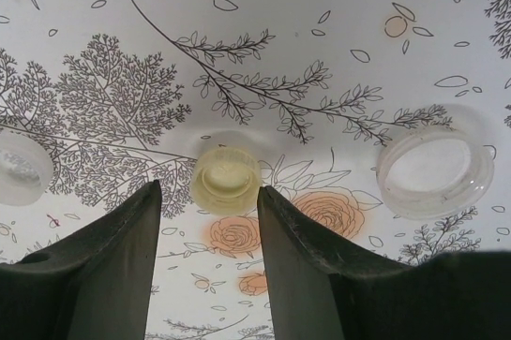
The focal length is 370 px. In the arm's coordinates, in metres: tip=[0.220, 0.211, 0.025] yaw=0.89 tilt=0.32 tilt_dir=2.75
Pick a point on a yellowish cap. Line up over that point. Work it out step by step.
Yellowish cap: pixel (226, 175)
Going straight down, the gripper lands at: (211, 176)
Gap right in the picture ≈ 0.006 m
Gap up in the picture ≈ 0.000 m
Picture right, in the arm's axes = (cos(yaw), sin(yaw)) = (cos(0.89), sin(0.89)) = (0.629, 0.777)
Picture up, in the arm's axes = (-sin(yaw), cos(yaw)) = (-0.777, 0.629)
Move = gap right · picture right + gap up · picture up = 0.006 · (0.629, 0.777) + 0.000 · (-0.777, 0.629) = (0.004, 0.005) m
New position = tip + move = (0.220, 0.211) + (0.004, 0.005) = (0.224, 0.216) m
Distance to move = √(0.004² + 0.005²) = 0.006 m
Lined up to begin with (within 0.02 m)? 0.006 < 0.02, so yes
